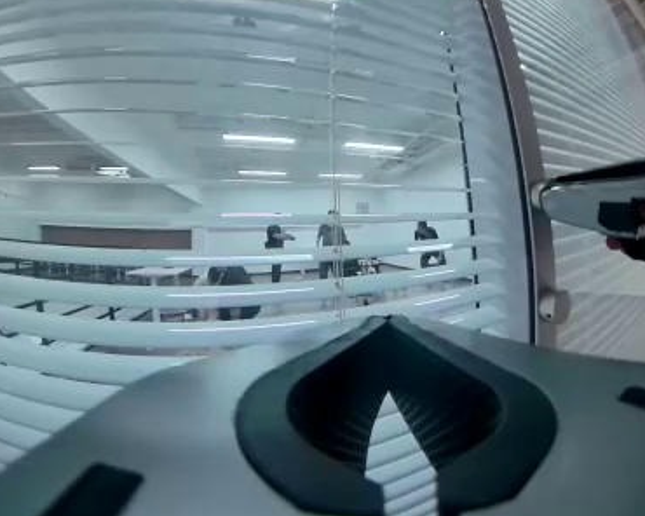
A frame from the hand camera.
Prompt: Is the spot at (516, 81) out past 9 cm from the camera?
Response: yes

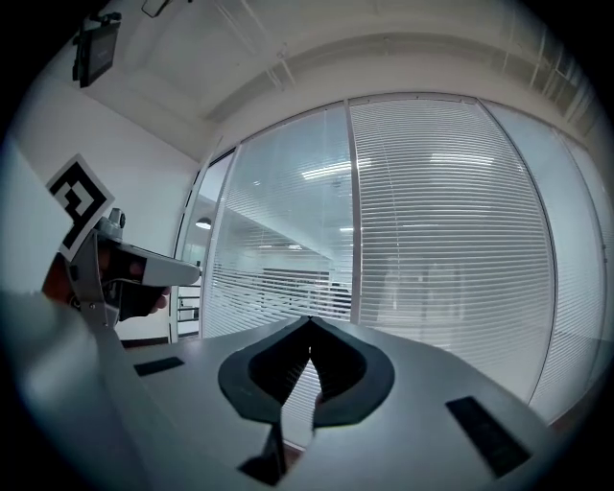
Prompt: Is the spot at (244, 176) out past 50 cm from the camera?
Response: yes

